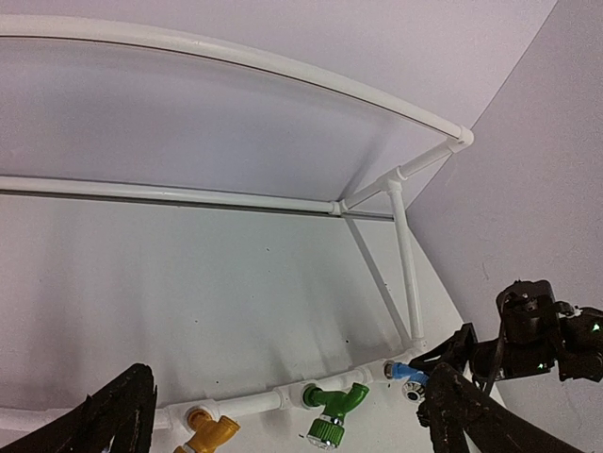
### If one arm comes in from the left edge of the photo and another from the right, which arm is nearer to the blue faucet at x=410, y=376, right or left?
right

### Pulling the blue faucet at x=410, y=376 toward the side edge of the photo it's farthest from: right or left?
left

